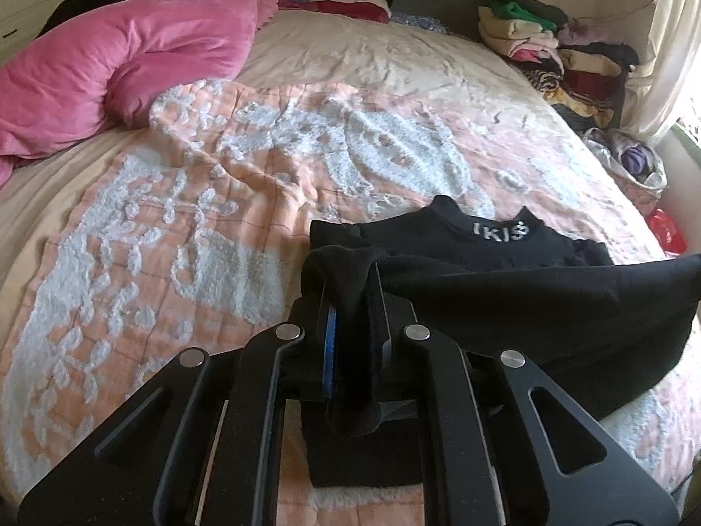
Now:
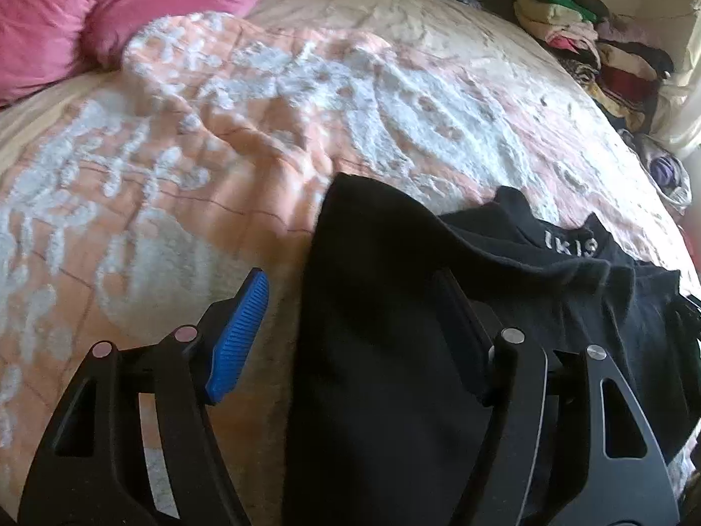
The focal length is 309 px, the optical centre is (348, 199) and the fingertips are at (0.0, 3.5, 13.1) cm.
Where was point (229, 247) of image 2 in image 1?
[258, 246]
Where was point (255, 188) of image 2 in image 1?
[269, 211]
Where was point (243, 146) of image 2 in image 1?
[256, 185]
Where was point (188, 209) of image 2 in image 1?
[228, 227]
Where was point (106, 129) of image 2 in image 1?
[151, 177]
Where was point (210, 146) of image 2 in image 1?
[234, 186]
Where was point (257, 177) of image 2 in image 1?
[269, 204]
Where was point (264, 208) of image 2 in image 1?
[277, 222]
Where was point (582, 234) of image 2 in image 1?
[511, 222]
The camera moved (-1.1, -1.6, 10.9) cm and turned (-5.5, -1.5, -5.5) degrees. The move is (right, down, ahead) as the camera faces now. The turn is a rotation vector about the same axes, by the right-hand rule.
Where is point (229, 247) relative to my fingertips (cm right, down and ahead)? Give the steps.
Same point in image 1: (258, 246)
Lens distortion: small
With the camera's turn undone = (258, 246) rotated by (5.5, 1.5, 5.5) degrees = (265, 208)
Parallax in y = 208 − 247 = -39 px
Pixels from centre = 208 − 199 = 9 px
Depth = (focal length × move down − pixels from centre × move ahead) ÷ parallax = (309 × (-1.6) − 9 × 10.9) ÷ (-39) = (-494.4 − 98.1) ÷ (-39) = -592.5 ÷ (-39) = 15.2 cm
Right of the camera ≈ -6.2 cm
Down from the camera ≈ 2.5 cm
From the fingertips = (right, down, depth) − fingertips = (-6.2, 2.5, 15.2) − (0.0, 3.5, 13.1) = (-6.2, -1.0, 2.1) cm
Would closing now pinch that exact spot? no
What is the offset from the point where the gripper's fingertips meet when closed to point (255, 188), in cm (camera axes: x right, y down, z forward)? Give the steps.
Same point in image 1: (269, 211)
Lens distortion: small
With the camera's turn undone = (269, 211) rotated by (5.5, 1.5, 5.5) degrees = (278, 174)
Parallax in x = 278 − 255 = 23 px
Pixels from centre = 278 − 348 = -70 px
Depth = (focal length × move right − pixels from centre × move ahead) ÷ parallax = (309 × (-1.1) − (-70) × 10.9) ÷ 23 = (-339.9 − (-763)) ÷ 23 = 423.1 ÷ 23 = 18.4 cm
Right of the camera ≈ -5.7 cm
Down from the camera ≈ -0.7 cm
From the fingertips = (right, down, depth) − fingertips = (-5.7, -0.7, 18.4) − (0.0, 3.5, 13.1) = (-5.7, -4.2, 5.3) cm
Would closing now pinch that exact spot? no
